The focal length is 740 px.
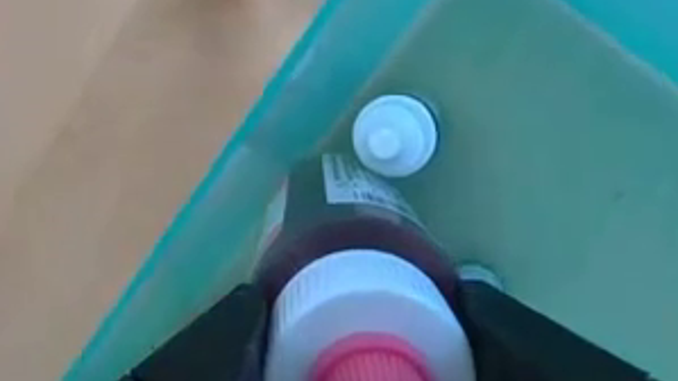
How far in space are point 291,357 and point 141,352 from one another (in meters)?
0.133

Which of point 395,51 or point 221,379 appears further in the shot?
point 395,51

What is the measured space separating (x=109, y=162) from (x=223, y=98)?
0.038 m

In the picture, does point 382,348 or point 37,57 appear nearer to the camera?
point 382,348

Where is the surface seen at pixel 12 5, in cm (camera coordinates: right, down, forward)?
(-9.4, -5.3, 20.3)

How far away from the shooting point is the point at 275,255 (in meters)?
0.104

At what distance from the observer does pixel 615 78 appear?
0.181m

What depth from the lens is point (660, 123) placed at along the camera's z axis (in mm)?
181

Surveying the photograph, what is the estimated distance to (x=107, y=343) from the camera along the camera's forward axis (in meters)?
0.211

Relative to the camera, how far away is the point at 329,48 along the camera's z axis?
19.1 centimetres

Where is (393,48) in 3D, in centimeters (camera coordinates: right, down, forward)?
(1.3, -3.6, 18.8)

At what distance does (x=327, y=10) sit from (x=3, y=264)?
4.81 inches

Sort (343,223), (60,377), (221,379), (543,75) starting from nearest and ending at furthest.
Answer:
(221,379), (343,223), (543,75), (60,377)

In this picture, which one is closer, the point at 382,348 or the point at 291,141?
the point at 382,348

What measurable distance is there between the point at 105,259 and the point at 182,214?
0.092 ft

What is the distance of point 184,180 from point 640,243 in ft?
0.387

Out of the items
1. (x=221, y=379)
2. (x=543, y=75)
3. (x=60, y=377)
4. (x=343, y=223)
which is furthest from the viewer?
(x=60, y=377)

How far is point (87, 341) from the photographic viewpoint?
212mm

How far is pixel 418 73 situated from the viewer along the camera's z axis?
18.8 cm

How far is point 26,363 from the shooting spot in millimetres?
216

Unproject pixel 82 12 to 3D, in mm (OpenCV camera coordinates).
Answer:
(-72, -50, 200)

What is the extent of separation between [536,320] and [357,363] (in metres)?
0.023

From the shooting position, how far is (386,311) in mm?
89
